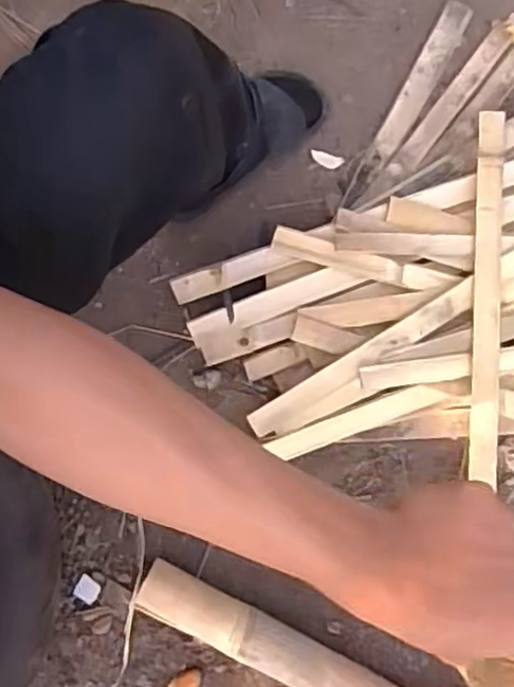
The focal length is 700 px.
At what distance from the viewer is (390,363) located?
87.8 cm

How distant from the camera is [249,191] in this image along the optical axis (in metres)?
0.967

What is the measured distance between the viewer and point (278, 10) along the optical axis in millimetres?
991

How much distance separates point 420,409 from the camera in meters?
0.916

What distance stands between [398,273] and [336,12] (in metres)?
0.401

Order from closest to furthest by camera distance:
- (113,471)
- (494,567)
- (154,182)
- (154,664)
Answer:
(113,471) < (494,567) < (154,182) < (154,664)

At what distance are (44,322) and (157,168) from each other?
0.538 ft

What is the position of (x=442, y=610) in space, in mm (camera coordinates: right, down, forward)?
(95, 138, 393)

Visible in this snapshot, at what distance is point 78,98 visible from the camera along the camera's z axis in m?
0.414

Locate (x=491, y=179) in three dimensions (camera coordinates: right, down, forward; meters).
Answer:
(0.294, -0.211, 0.919)

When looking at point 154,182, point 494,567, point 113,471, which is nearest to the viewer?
point 113,471

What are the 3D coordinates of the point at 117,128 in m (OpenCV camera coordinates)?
(-0.088, -0.137, 0.428)

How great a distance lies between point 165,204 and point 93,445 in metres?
0.199

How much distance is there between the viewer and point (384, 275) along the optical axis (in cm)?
90.2

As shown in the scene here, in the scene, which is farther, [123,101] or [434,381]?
[434,381]

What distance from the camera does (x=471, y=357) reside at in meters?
0.895

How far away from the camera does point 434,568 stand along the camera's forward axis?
0.387 m

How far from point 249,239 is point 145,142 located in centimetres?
50.1

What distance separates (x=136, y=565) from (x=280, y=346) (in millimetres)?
331

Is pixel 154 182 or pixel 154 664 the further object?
pixel 154 664

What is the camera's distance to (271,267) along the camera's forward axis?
883 mm

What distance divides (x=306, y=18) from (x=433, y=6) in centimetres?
17.9

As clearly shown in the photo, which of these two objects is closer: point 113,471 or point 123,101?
point 113,471
